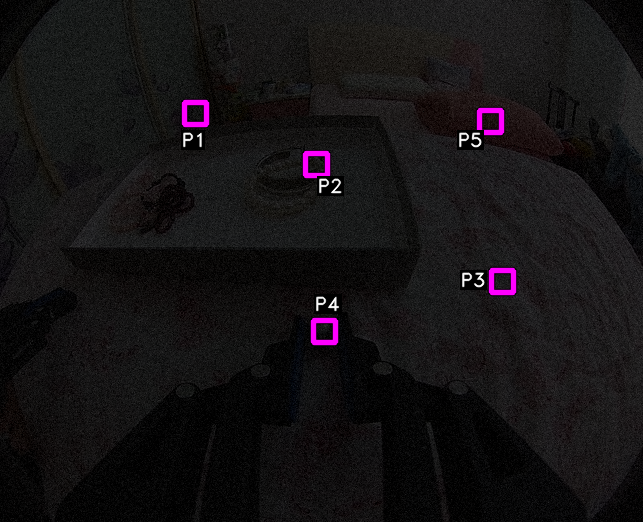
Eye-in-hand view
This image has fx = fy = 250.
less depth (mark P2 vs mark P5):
mark P2
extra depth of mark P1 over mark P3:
54.0 inches
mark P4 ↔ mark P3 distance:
5.0 inches
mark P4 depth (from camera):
4.7 inches
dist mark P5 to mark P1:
76.7 inches
